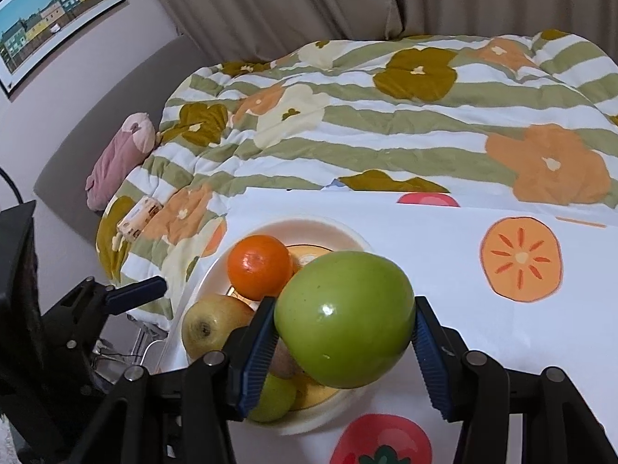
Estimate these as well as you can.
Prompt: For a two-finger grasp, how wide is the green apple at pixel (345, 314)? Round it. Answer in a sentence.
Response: I'd estimate 0.05m.

